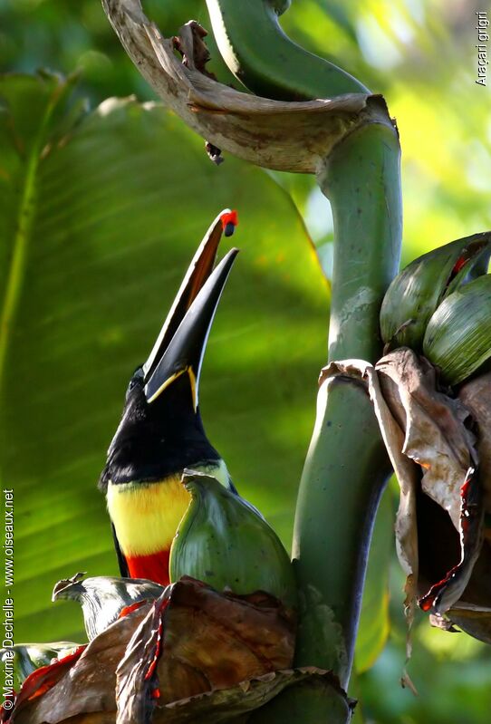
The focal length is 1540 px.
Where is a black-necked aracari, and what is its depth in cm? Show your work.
Position in the image: (167, 421)
Edges: (129, 576), (226, 209)
Span in pixels = √((226 - 129)² + (576 - 209)²) = 380 px
Physical span ≈ 20.0 cm
Depth = focal length · physical span / span in pixels = 1540 · 20.0 / 380 = 81.1 cm
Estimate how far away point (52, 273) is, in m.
0.88
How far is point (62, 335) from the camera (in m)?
0.86
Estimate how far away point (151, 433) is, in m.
0.87
